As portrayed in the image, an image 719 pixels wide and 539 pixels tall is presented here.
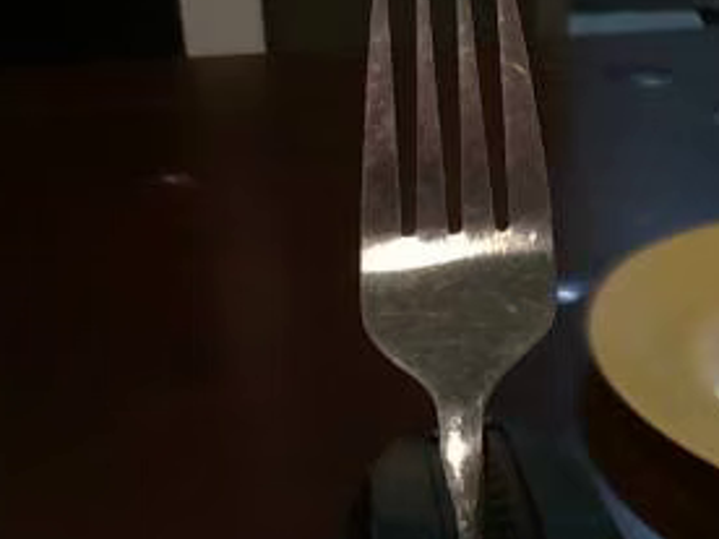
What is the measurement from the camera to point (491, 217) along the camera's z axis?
13.2 cm

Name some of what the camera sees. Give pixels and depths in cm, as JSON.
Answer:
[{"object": "fork", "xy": [459, 303], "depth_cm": 12.1}]

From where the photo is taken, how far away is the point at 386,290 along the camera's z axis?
0.12 metres

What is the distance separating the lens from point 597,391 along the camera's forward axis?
1.216ft

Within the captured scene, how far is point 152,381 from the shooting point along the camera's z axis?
1.304ft

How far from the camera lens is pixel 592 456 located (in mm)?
337

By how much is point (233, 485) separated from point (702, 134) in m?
0.38

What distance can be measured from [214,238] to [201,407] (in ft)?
0.47

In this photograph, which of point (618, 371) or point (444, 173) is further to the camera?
point (618, 371)

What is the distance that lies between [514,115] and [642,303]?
0.27 meters

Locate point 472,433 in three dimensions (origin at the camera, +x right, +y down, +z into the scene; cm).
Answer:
(1.2, 1.7, 10.8)

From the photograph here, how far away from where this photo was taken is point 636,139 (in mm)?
591

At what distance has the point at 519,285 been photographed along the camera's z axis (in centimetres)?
12.1

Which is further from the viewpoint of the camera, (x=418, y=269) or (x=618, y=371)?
(x=618, y=371)

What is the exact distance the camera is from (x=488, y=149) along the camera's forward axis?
145mm

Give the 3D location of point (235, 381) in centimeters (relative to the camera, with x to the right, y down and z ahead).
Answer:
(-4.6, 4.2, 39.3)

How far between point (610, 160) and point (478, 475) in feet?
1.59
